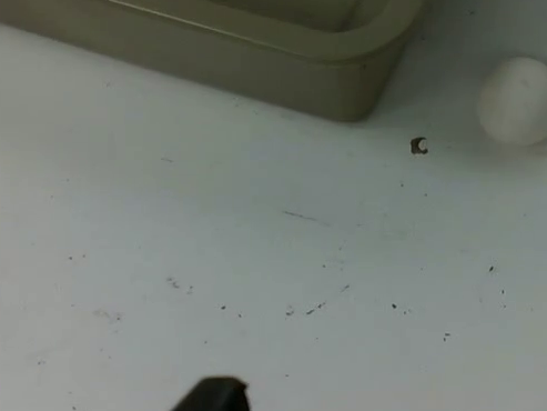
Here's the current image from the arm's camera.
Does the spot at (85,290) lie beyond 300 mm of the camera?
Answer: Yes.
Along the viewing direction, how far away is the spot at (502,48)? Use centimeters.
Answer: 49.0 cm.
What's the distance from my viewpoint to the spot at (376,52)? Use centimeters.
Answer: 38.3 cm.
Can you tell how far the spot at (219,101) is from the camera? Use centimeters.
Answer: 49.7 cm.
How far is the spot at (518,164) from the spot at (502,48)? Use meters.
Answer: 0.071 m.
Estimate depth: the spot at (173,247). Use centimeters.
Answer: 45.7 cm.
